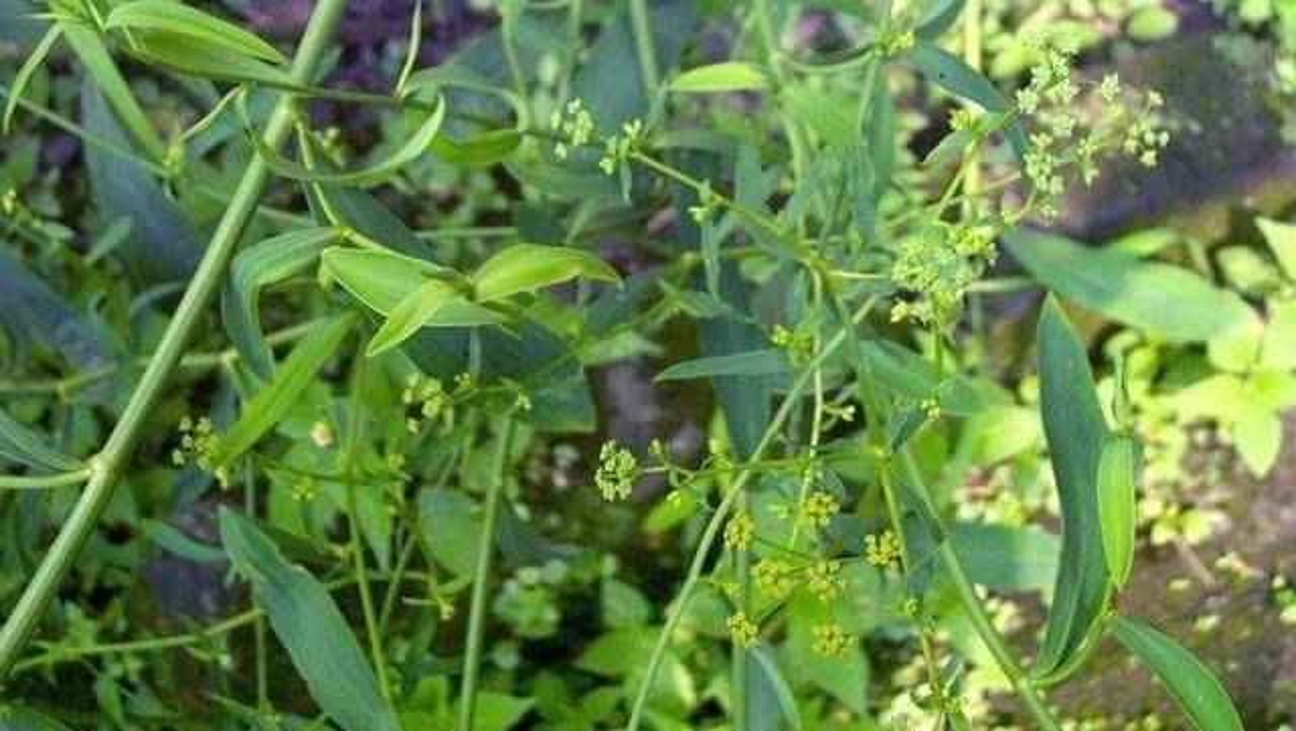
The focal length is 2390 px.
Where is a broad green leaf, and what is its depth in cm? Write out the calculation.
Pixel: (1072, 489)
Opposite edges: (1051, 298), (1060, 679)
Size in the image = sqrt((1060 - 1051)^2 + (679 - 298)^2) = 381 px
Actual size ≈ 7.4 cm
Distance from the camera = focal length * actual size / size in the image = 2390 * 7.4 / 381 = 46.4 cm
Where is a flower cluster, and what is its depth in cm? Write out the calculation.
Pixel: (940, 270)
Opposite edges: (896, 320), (981, 225)
Size in the image = sqrt((981 - 896)^2 + (320 - 225)^2) = 127 px
Actual size ≈ 2.3 cm
Distance from the camera = focal length * actual size / size in the image = 2390 * 2.3 / 127 = 43.3 cm
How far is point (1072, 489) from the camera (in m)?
0.466
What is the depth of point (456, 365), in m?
0.512
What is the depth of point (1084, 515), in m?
0.462
